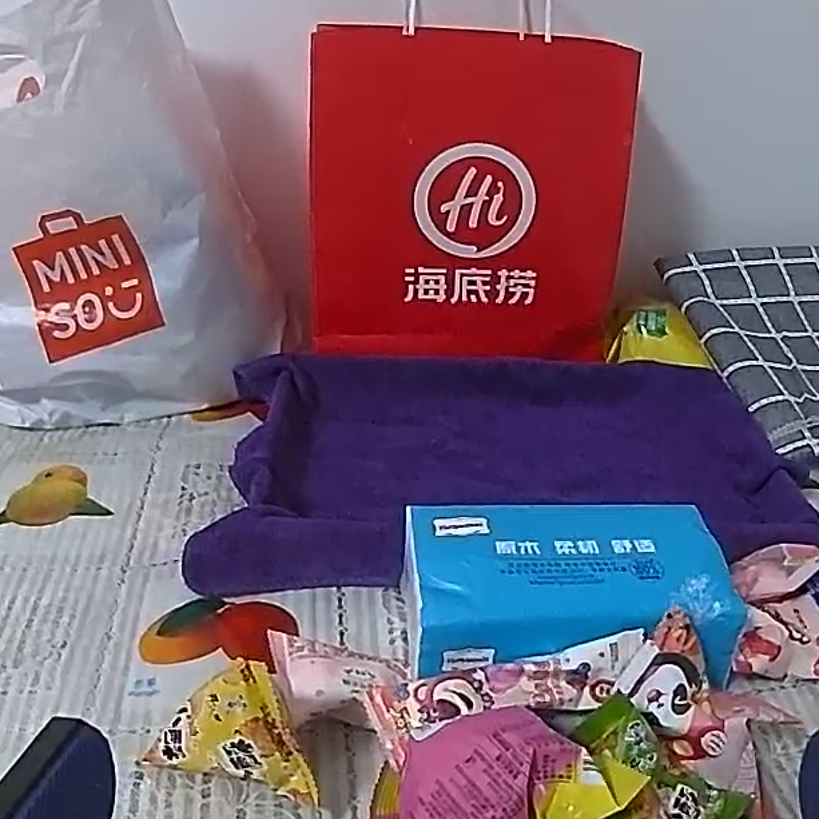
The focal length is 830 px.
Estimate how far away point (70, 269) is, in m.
0.496
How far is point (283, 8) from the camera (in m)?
0.533
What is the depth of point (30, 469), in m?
0.508
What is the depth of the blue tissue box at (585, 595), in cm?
38.4
